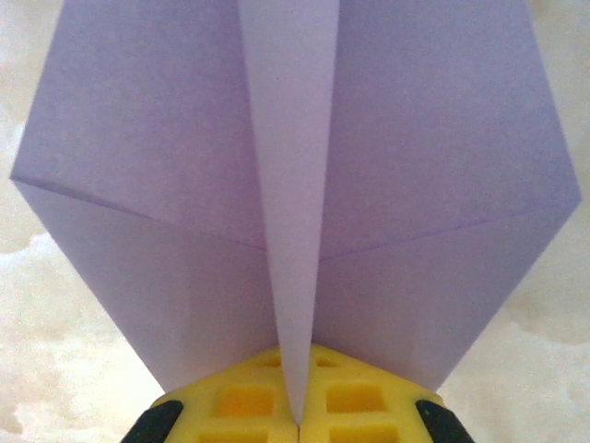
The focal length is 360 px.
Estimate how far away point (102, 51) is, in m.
0.080
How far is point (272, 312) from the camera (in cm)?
8.9
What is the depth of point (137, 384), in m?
0.099
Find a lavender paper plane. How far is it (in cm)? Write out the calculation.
Pixel: (259, 174)
Edge pixels: (34, 209), (572, 209)
Size in the image = 572 − 34 = 538 px
Physical size ≈ 13.0 cm
Depth = focal length × physical size ÷ size in the image = 360 × 13.0 ÷ 538 = 8.7 cm
